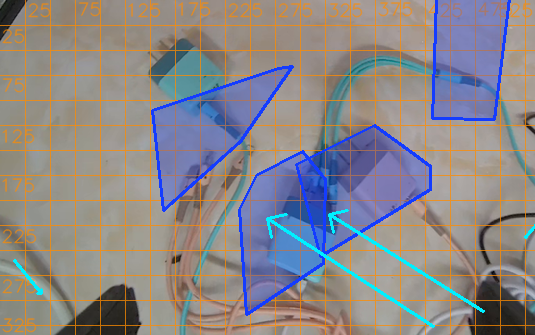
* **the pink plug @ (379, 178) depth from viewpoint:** 261 mm
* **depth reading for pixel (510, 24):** 305 mm
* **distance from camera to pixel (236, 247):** 283 mm
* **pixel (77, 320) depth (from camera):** 86 mm
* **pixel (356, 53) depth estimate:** 304 mm
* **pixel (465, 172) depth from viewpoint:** 286 mm
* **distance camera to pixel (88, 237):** 286 mm
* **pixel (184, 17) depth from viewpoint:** 312 mm
